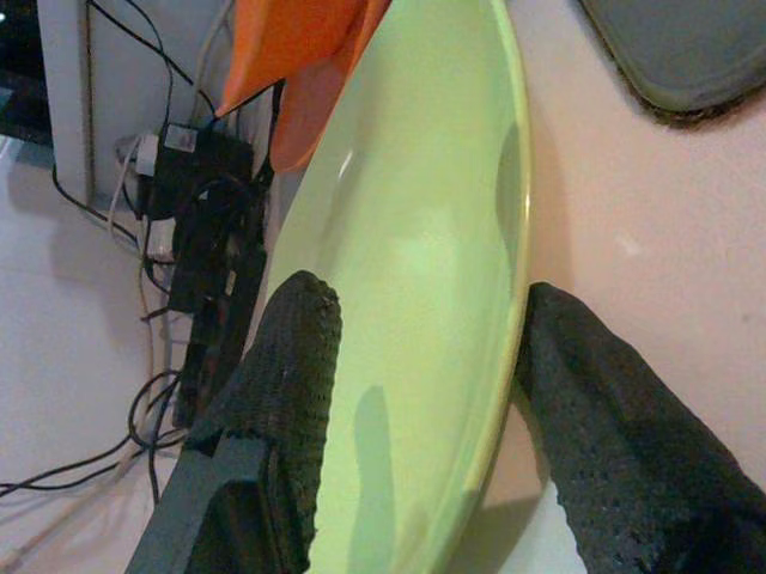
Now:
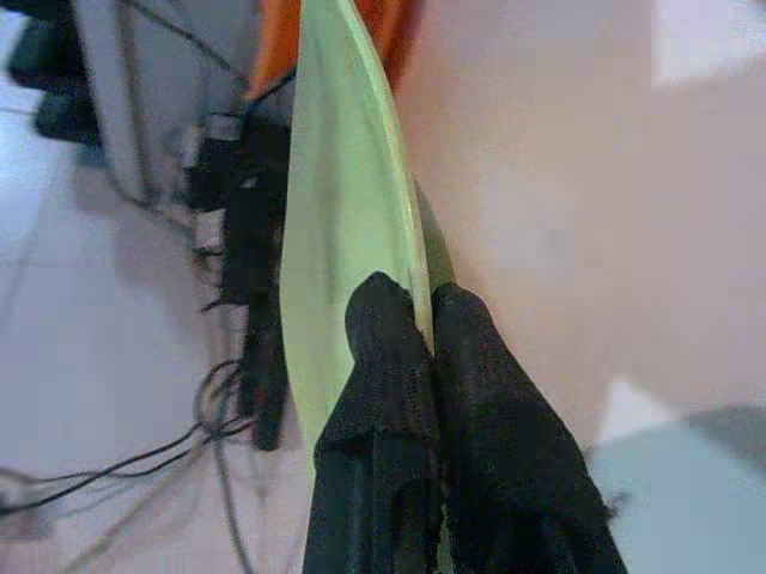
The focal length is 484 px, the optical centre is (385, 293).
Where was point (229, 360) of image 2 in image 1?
[169, 371]
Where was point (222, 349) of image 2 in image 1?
[162, 359]
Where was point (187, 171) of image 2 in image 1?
[138, 178]
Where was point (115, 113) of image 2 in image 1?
[67, 113]
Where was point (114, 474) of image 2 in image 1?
[34, 485]
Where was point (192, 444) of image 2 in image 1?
[122, 456]
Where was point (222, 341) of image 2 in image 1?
[162, 351]
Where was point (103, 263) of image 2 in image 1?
[38, 265]
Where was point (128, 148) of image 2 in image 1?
[77, 150]
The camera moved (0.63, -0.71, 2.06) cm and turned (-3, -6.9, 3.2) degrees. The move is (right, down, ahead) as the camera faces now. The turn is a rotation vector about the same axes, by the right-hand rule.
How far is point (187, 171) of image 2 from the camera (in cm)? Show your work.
In image 1: (138, 178)
Lens distortion: small
With the camera's turn undone = (138, 178) rotated by (3, 6.9, -3.2) degrees = (199, 170)
Shift in x = 199 - 187 = 12 px
Pixels from centre = 199 - 385 = -186 px
Depth = (focal length * move right - pixels from centre * move ahead) / shift = (484 * 0.63 - (-186) * 2.06) / 12 = (304.92 - (-383.16)) / 12 = 688.08 / 12 = 57.3 cm
